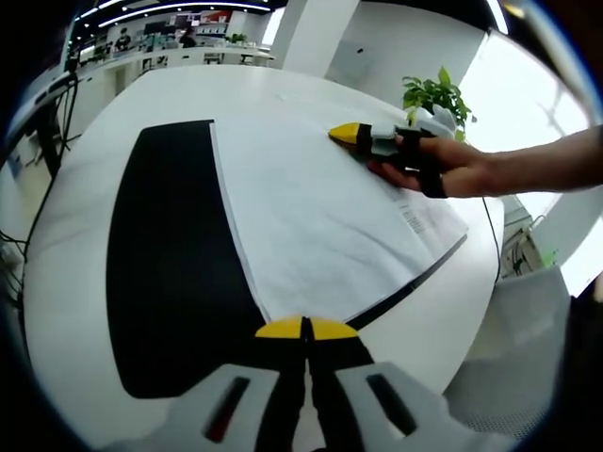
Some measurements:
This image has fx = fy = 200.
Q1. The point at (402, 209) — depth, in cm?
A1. Looks like 23.2 cm.

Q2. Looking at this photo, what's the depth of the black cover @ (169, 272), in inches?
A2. Estimated at 4.4 in.

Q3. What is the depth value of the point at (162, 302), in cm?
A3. I'd say 9.7 cm.

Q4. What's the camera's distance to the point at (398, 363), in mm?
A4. 115 mm, roughly.

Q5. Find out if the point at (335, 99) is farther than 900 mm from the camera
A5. No.

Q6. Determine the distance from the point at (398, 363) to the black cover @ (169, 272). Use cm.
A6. Somewhere around 18.4 cm.

